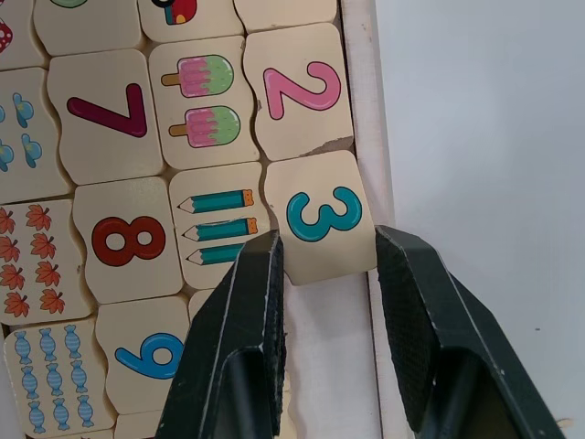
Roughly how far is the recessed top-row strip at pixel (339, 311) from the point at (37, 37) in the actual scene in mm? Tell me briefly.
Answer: The recessed top-row strip at pixel (339, 311) and the point at (37, 37) are 119 mm apart.
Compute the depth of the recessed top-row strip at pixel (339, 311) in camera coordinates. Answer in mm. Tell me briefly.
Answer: Looking through the camera, the recessed top-row strip at pixel (339, 311) is about 114 mm away.
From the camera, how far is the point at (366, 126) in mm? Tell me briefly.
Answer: From the lens, the point at (366, 126) is about 108 mm away.
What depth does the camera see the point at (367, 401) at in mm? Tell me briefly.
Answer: In this image, the depth of the point at (367, 401) is roughly 120 mm.
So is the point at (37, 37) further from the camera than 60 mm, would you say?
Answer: yep
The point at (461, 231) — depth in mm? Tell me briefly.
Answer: The point at (461, 231) has a depth from the camera of 116 mm.
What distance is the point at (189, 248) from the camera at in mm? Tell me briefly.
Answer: Relative to the camera, the point at (189, 248) sits at a depth of 107 mm.
